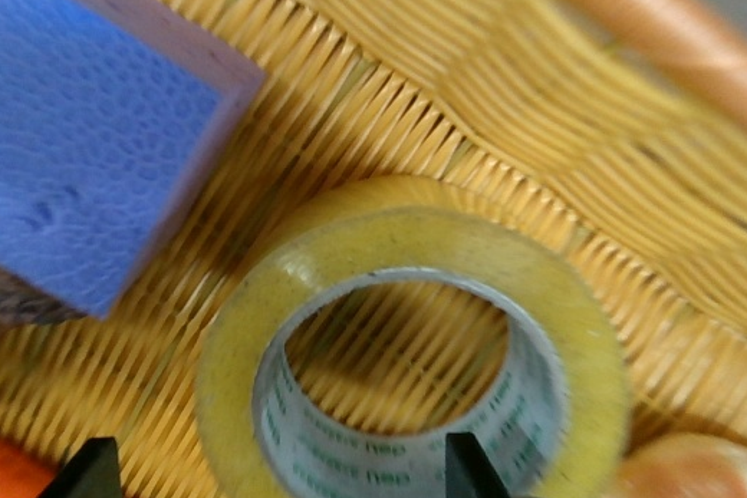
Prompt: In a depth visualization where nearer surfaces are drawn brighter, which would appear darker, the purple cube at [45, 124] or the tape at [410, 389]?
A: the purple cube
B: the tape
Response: B

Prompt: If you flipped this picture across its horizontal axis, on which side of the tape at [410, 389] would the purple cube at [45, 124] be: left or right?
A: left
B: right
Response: A

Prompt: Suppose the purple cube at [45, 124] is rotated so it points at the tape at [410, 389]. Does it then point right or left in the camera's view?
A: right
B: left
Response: A

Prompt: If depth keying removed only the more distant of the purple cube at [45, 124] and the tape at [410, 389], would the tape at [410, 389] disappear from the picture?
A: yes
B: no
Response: A

